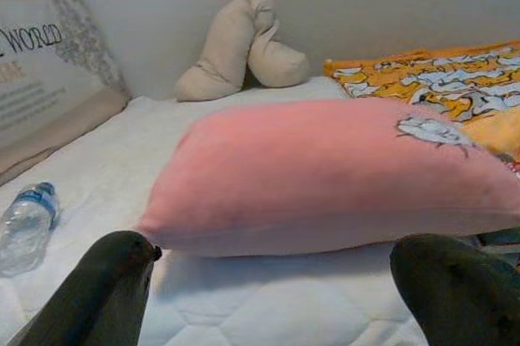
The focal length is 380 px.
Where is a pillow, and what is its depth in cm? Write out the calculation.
Position in the image: (322, 171)
Endpoints: (152, 187), (503, 163)
Size in pixels = sqrt((503 - 152)^2 + (187 - 163)^2) = 352 px
True size: about 31.6 cm
Distance = focal length * true size / size in pixels = 380 * 31.6 / 352 = 34.1 cm
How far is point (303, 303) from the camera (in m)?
0.35
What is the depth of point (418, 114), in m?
0.39
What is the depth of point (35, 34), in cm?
106.3
